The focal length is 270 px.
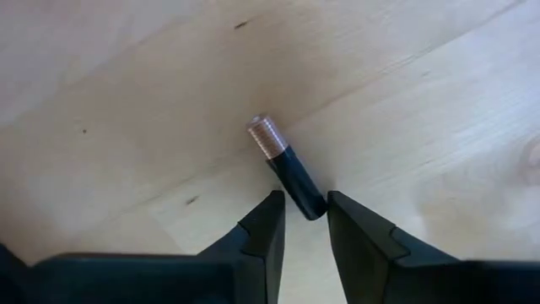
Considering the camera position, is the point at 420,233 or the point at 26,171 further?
the point at 420,233

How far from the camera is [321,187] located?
0.342 feet

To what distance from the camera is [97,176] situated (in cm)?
9.7

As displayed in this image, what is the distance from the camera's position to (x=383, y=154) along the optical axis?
0.331 feet

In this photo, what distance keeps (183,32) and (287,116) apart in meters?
0.041

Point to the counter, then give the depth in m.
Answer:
(404, 100), 0.094 m

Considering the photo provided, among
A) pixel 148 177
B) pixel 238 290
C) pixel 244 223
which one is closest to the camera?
pixel 238 290

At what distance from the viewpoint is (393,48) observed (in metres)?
0.088

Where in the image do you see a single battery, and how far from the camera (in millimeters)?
(287, 169), 96 millimeters

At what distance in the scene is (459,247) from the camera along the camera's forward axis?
0.394 ft

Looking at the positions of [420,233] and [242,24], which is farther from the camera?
[420,233]

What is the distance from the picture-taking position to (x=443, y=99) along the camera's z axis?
95 mm

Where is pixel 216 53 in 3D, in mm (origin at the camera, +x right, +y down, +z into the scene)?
(-17, -31, 85)

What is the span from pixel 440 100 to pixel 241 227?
0.264 feet

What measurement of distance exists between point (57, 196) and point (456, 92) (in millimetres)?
147

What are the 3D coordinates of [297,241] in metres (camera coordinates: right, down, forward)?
(0.010, 0.035, 0.112)

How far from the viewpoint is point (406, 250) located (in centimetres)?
6.0

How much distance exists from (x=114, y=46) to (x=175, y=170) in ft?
0.143

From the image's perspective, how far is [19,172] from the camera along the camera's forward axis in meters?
0.094
